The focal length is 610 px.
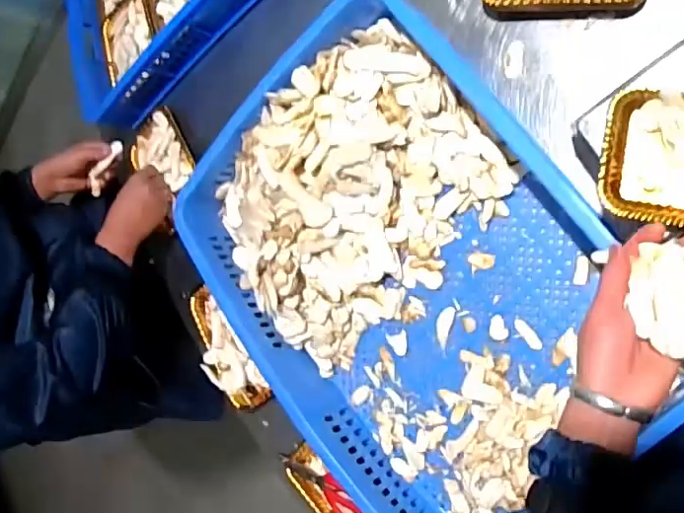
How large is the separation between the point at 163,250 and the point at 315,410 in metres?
0.362

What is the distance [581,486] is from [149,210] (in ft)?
2.206

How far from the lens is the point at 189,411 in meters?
0.882

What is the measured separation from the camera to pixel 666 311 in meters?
0.369

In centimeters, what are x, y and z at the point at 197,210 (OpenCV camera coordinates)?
(-19.8, -5.8, 79.9)

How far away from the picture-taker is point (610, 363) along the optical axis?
0.366 m

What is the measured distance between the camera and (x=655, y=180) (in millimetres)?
473

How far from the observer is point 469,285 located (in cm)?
66.9

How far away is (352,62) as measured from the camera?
0.685m

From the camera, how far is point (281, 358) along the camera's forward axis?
743 millimetres

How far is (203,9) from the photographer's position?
82.5 cm

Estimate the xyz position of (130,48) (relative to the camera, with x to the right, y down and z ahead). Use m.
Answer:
(-0.380, -0.326, 0.934)

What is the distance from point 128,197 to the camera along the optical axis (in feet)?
2.664

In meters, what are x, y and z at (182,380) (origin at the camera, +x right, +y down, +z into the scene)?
(-0.247, 0.175, 0.869)
